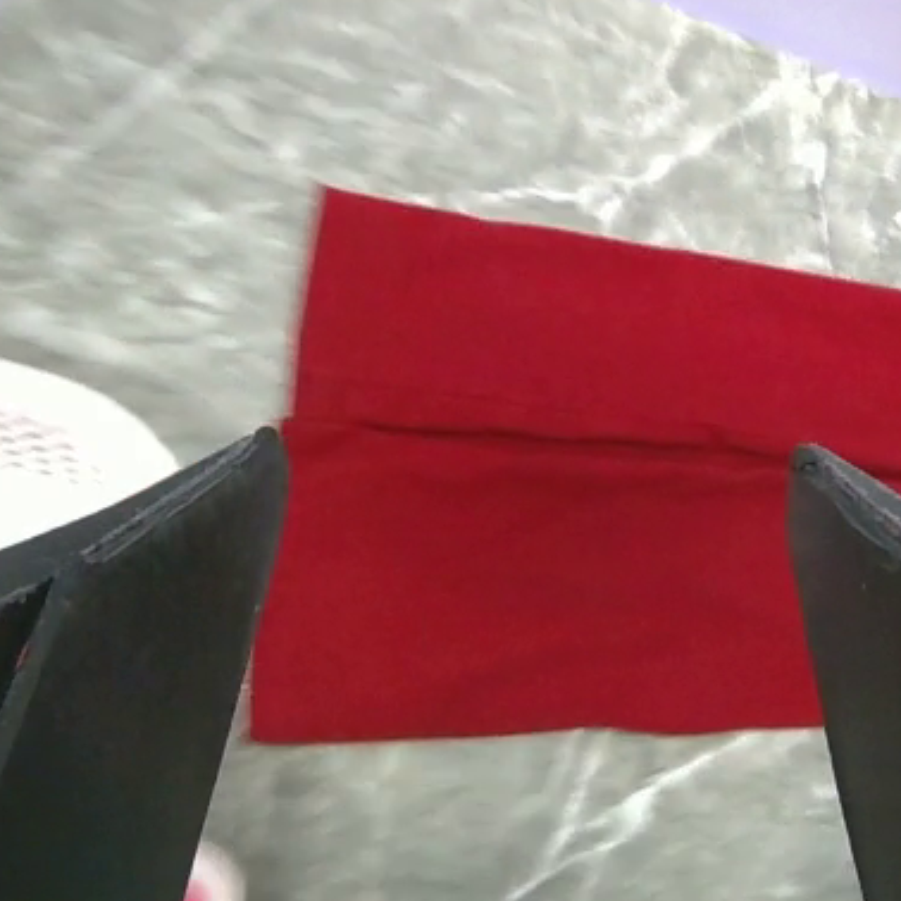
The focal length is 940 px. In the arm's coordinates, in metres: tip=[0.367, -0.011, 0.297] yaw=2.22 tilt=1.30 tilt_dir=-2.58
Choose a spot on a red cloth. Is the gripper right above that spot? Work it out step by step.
Red cloth: pixel (544, 427)
Where the gripper would land: (356, 640)
Gap right in the picture: about 0.078 m
Gap up in the picture: about 0.101 m
Picture right, in the arm's axes = (cos(yaw), sin(yaw)) = (cos(2.22), sin(2.22)) = (-0.605, 0.797)
Picture up, in the arm's axes = (-sin(yaw), cos(yaw)) = (-0.797, -0.605)
Move = gap right * picture right + gap up * picture up = 0.078 * (-0.605, 0.797) + 0.101 * (-0.797, -0.605) = (-0.128, 0.001) m
Target = tip + move = (0.367, -0.011) + (-0.128, 0.001) = (0.239, -0.010) m
Length of the move = sqrt((-0.128)^2 + 0.001^2) = 0.128 m
Lined up (within 0.02 m)? 0.128 >= 0.02, so no
